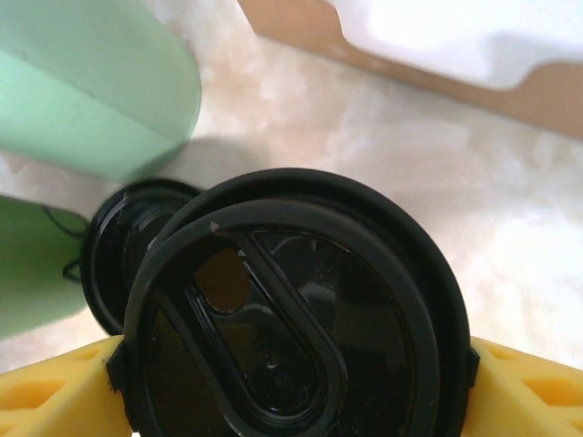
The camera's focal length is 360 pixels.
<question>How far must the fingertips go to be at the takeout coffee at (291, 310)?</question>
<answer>2 cm</answer>
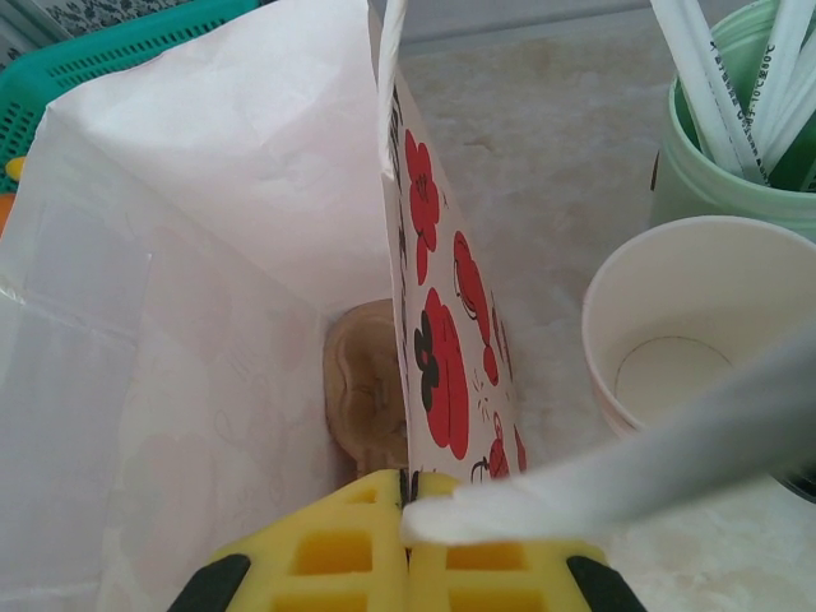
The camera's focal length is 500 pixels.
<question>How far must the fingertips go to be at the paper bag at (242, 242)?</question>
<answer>18 cm</answer>
